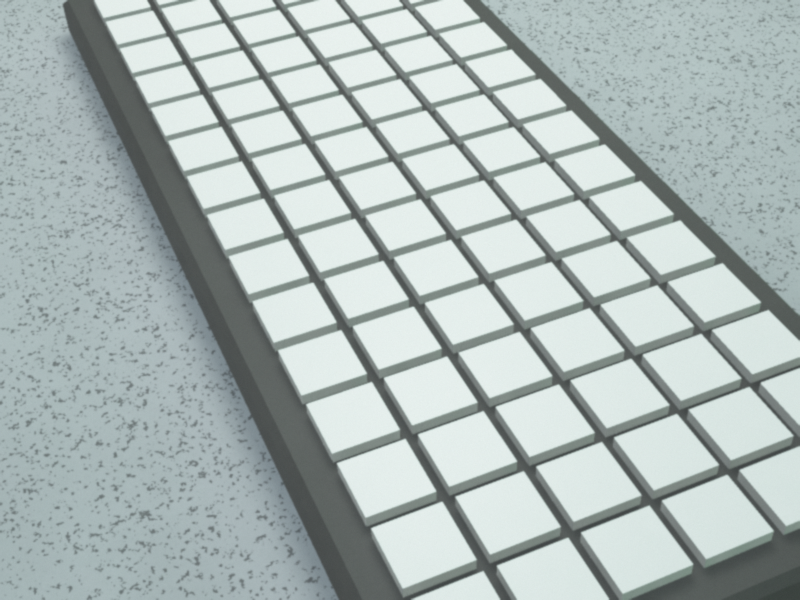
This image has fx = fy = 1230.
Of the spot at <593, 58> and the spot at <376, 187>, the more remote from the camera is the spot at <593, 58>.
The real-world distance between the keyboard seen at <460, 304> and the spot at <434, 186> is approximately 0.048 meters.
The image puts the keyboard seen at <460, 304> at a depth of 0.300 meters.
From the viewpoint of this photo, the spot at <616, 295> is 0.303 meters away.
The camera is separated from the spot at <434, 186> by 0.335 meters.
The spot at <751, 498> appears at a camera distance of 0.257 meters.
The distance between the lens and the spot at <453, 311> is 0.298 meters.
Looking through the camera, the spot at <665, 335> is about 0.290 meters away.
